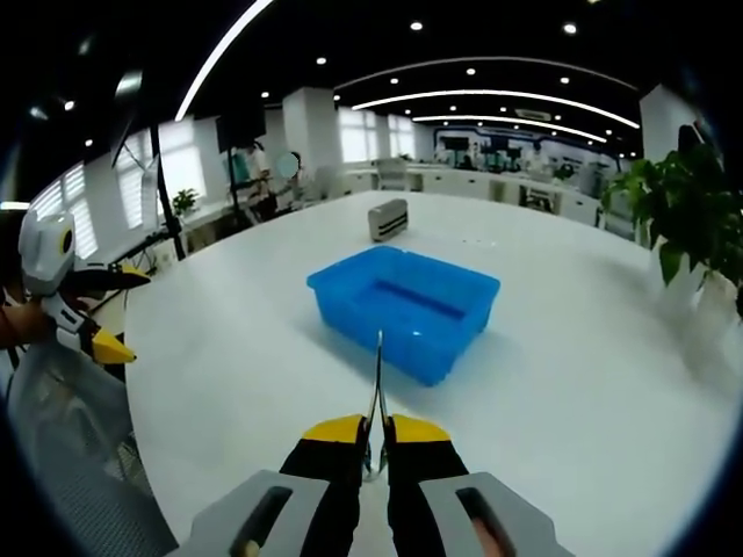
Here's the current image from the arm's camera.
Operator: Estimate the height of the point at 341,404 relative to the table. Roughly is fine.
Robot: 0.00 m
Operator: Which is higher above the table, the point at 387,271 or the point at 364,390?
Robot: the point at 387,271
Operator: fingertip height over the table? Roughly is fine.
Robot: 0.05 m
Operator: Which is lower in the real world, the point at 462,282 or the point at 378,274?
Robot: the point at 378,274
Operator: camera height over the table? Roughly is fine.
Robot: 0.17 m
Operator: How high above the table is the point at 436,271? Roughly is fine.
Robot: 0.04 m
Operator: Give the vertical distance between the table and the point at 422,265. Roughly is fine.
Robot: 0.04 m
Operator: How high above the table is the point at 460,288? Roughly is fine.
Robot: 0.03 m
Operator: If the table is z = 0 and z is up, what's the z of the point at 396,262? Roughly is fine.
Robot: 0.04 m
